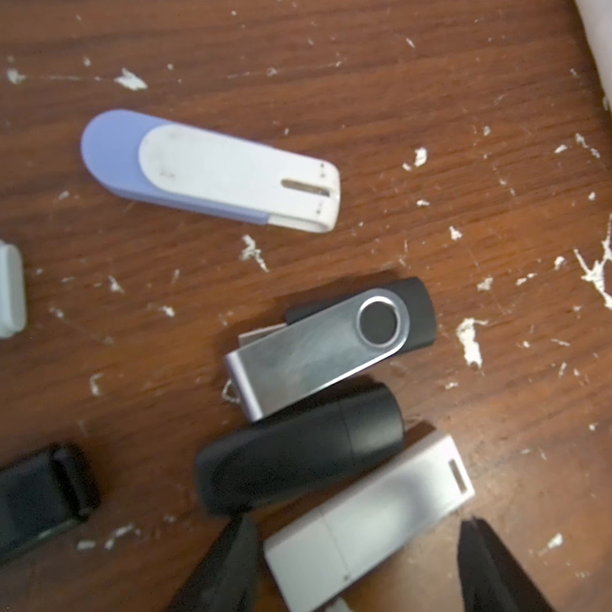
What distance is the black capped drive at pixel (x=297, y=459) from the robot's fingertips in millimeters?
21 mm
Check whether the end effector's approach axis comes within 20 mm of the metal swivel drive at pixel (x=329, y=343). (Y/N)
N
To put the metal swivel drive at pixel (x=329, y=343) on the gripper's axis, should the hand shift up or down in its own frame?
up
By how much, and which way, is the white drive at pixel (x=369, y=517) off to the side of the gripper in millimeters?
right by 2 mm
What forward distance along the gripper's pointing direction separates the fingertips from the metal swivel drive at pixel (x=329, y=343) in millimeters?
19 mm
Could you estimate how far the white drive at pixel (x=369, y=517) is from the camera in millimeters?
100 mm
